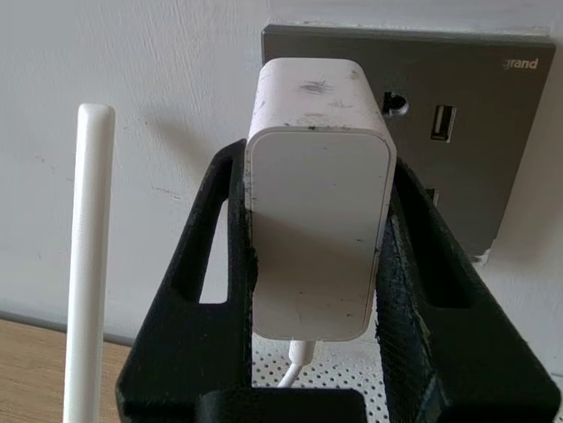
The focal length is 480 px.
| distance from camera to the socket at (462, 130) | 14.7cm |
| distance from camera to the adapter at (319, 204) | 10.0cm |
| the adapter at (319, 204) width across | 2.9cm |
